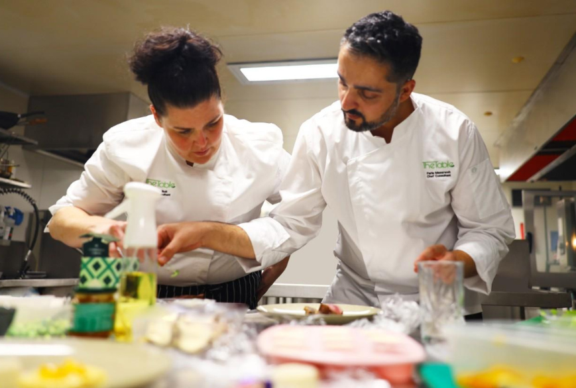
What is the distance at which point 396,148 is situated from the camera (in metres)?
1.37

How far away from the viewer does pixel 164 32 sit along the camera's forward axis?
1305 millimetres

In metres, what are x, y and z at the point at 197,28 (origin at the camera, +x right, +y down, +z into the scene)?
(-0.65, -1.20, 3.40)

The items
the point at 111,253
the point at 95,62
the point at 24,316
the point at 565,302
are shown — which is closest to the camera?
the point at 24,316

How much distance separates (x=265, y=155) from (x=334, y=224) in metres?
0.81

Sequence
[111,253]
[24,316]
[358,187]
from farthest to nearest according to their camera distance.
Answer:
1. [358,187]
2. [111,253]
3. [24,316]

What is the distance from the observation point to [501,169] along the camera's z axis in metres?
6.31

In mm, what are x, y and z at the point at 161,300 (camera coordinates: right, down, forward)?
(-279, 236, 1038)

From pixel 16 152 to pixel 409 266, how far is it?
4.30 metres

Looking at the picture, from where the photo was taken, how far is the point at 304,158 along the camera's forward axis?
4.83ft

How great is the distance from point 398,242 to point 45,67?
3832mm

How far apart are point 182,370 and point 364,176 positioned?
3.11ft

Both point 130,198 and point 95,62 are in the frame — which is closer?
point 130,198

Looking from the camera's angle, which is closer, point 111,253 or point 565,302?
point 111,253

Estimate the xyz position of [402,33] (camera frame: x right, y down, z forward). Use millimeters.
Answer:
(315, -442, 1296)

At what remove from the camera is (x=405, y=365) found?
53 centimetres

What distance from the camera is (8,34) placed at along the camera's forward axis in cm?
348

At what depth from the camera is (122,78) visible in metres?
4.18

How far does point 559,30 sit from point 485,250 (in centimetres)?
282

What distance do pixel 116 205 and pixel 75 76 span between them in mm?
3245

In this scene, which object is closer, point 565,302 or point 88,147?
point 565,302

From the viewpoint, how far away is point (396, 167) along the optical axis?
53.4 inches

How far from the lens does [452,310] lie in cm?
81
